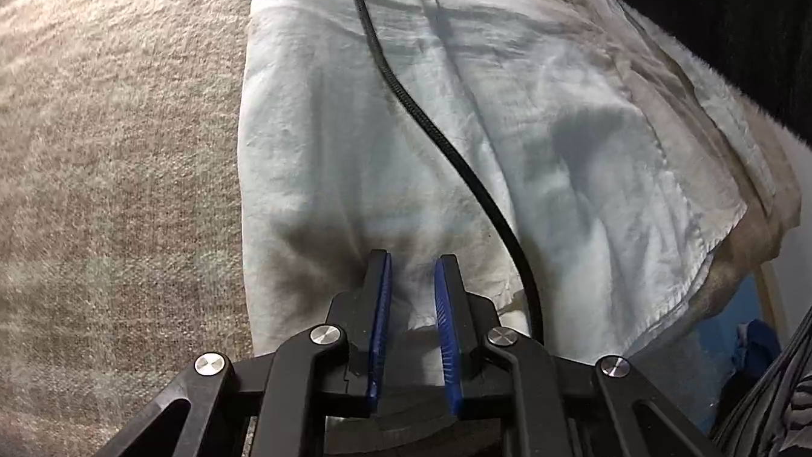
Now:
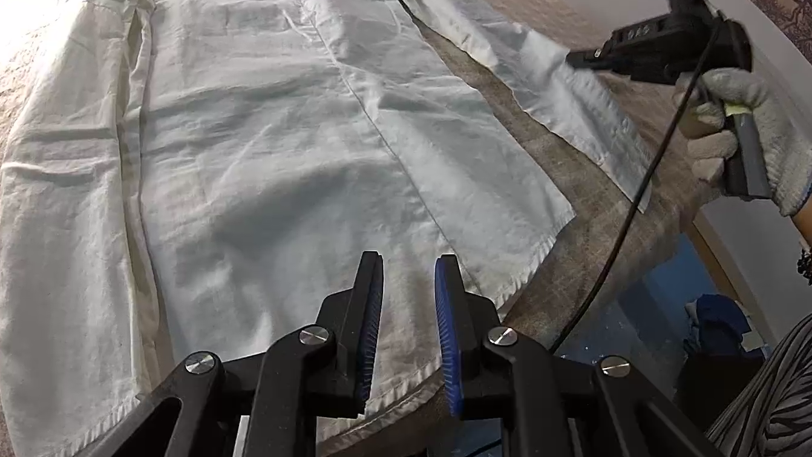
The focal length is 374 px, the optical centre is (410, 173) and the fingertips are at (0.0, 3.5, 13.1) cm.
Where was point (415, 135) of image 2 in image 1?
[655, 99]
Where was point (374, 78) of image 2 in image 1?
[619, 43]
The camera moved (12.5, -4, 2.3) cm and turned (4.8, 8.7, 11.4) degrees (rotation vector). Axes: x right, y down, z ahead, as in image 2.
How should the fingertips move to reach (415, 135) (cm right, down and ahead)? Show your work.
In image 1: (655, 99)
Lens distortion: too large to triangulate
Depth by eye ≈ 22.7 cm
Right of the camera = (x - centre x) × depth / focal length = (415 - 410) × 22.7 / 374 = 0.3 cm
Down from the camera = (y - centre y) × depth / focal length = (135 - 173) × 22.7 / 374 = -2.3 cm
Offset = (right, down, depth) - fingertips = (0.3, -2.3, 22.7) - (0.0, 3.5, 13.1) = (0.3, -5.8, 9.6) cm
If I closed now, would that point be between the fingertips? no
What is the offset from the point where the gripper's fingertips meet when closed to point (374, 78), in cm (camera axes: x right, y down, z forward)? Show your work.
In image 1: (619, 43)
Lens distortion: too large to triangulate
Depth by eye ≈ 25.2 cm
Right of the camera ≈ -2.5 cm
Down from the camera ≈ -6.6 cm
Offset = (right, down, depth) - fingertips = (-2.5, -6.6, 25.2) - (0.0, 3.5, 13.1) = (-2.5, -10.1, 12.1) cm
If I closed now, would that point be between the fingertips? no
